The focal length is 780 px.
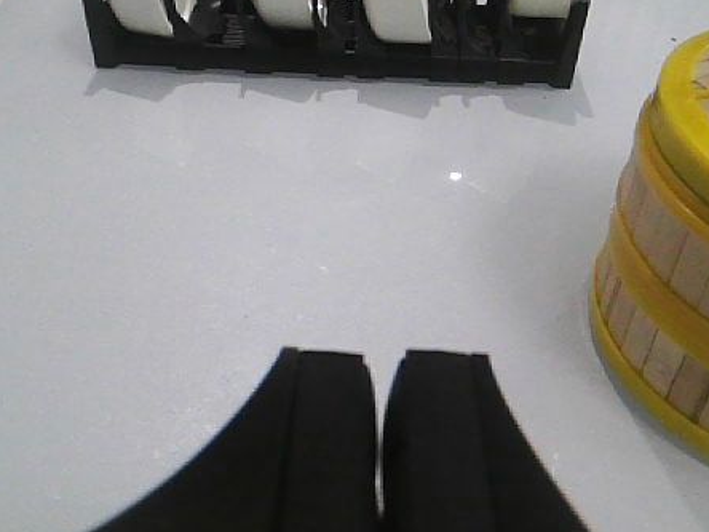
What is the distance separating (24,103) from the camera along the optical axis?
61.8 centimetres

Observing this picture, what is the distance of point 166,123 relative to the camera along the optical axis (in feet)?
1.981

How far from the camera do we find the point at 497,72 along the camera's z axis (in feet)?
2.137

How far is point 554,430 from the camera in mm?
405

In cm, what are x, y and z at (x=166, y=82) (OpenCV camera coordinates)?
(-15.4, -15.2, 64.7)

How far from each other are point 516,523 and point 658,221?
0.316 meters

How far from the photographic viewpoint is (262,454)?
90 mm

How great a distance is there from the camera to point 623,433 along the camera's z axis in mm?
404

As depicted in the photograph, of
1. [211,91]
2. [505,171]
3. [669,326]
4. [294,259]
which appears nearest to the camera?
[669,326]

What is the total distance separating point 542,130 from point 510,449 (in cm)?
54.8

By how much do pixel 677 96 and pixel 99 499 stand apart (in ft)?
1.076

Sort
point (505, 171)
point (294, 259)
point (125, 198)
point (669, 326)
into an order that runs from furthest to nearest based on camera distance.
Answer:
point (505, 171)
point (125, 198)
point (294, 259)
point (669, 326)

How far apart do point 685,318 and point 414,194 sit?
228 mm

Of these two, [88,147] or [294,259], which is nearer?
[294,259]

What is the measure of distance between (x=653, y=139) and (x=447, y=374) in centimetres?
30.2

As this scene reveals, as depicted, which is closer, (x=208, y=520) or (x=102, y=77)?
(x=208, y=520)

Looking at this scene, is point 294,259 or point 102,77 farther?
point 102,77

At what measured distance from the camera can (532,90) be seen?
2.150 ft

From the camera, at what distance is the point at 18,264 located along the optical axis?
482mm

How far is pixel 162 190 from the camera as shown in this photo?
21.31 inches

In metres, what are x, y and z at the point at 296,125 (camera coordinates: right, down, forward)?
(-0.045, -0.110, 0.607)

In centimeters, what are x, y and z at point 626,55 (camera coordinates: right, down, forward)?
(25.0, -19.3, 70.5)
